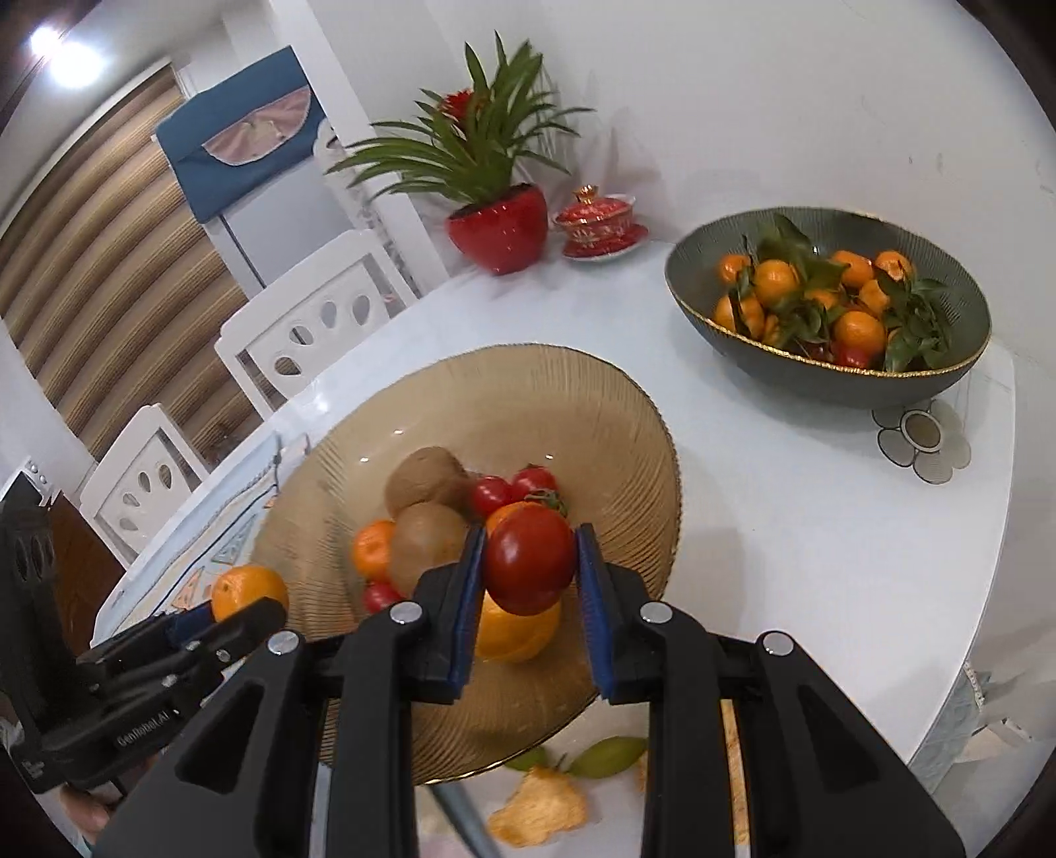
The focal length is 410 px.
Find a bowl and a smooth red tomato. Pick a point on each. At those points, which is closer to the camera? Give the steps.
Bowl: at (694, 284), depth ≈ 29.5 cm
Smooth red tomato: at (533, 478), depth ≈ 24.7 cm
Compare the depths: 24.7 < 29.5
Answer: smooth red tomato
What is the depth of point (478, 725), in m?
0.15
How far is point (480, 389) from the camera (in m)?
0.29
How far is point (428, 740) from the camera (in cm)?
14.1
